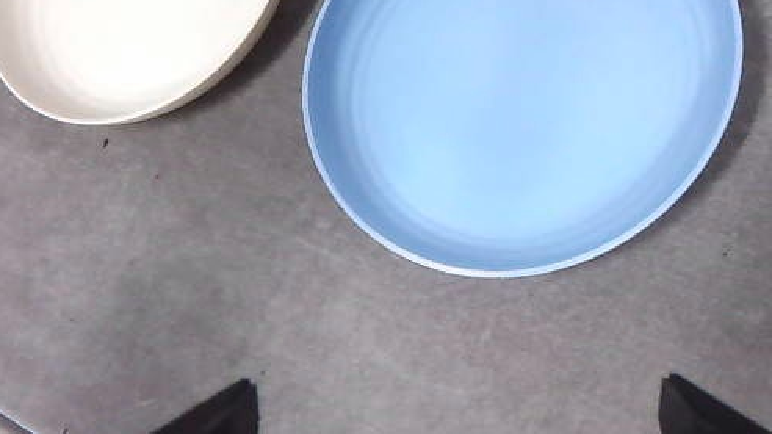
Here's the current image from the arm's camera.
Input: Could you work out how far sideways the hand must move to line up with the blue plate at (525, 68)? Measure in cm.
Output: right by 3.2
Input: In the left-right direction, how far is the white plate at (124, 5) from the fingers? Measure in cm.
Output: left by 19.4
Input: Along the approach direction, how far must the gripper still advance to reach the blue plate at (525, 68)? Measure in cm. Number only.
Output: 24.1
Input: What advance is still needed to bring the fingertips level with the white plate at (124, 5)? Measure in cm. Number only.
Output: 32.8
